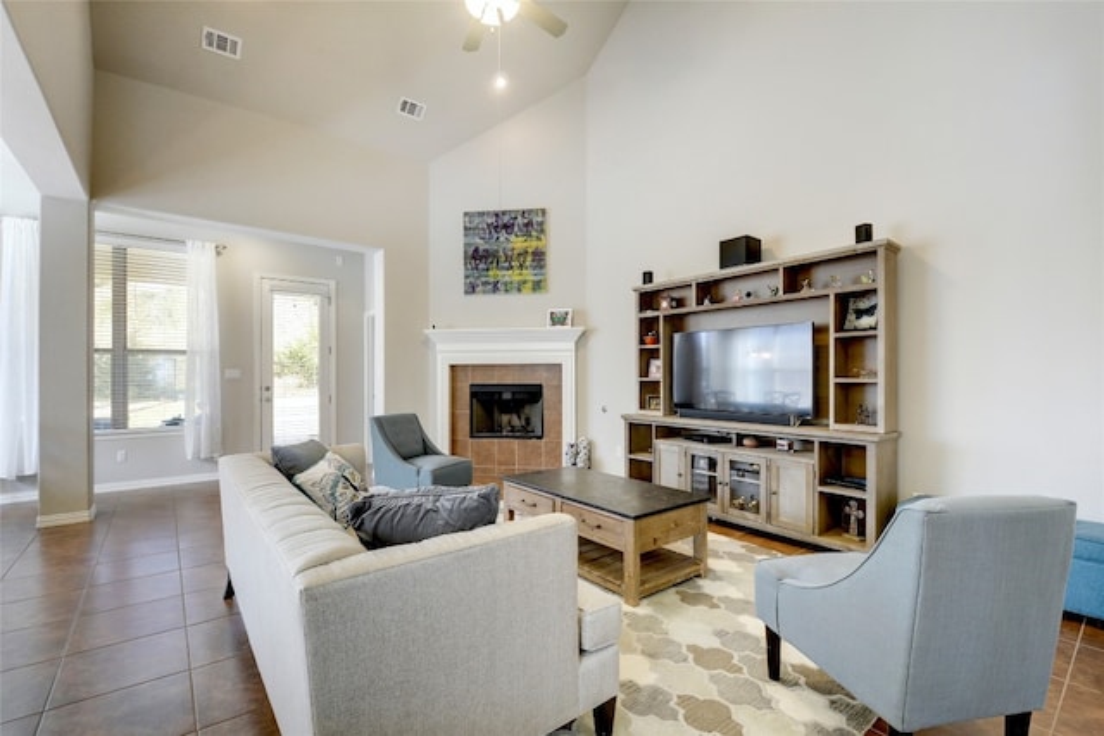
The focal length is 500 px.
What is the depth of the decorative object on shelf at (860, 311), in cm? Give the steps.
Endpoints: (864, 294), (864, 330)
Physical size: about 25.2 cm
Size in pixels = 330 - 294 = 36 px
Distance from the camera = focal length * physical size / size in pixels = 500 * 25.2 / 36 = 350.0 cm
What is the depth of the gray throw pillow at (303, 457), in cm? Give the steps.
Endpoints: (277, 470), (318, 440)
Physical size: about 24.6 cm
Size in pixels = sqrt((318 - 277)^2 + (470 - 440)^2) = 51 px
Distance from the camera = focal length * physical size / size in pixels = 500 * 24.6 / 51 = 241.2 cm
